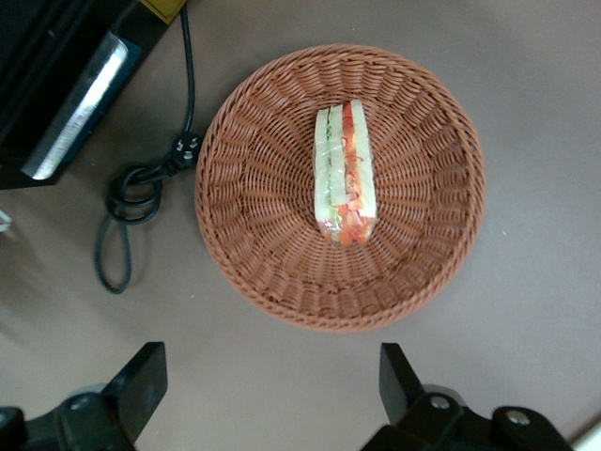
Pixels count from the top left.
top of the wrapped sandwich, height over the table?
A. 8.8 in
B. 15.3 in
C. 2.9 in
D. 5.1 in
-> D
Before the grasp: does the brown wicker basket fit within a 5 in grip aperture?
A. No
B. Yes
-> A
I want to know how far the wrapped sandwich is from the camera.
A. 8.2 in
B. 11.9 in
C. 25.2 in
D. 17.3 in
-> B
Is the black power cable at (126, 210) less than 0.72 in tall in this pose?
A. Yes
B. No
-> B
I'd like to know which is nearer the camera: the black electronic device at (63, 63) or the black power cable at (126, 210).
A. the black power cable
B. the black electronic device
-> B
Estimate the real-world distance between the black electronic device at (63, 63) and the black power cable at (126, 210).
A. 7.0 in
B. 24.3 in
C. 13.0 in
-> A
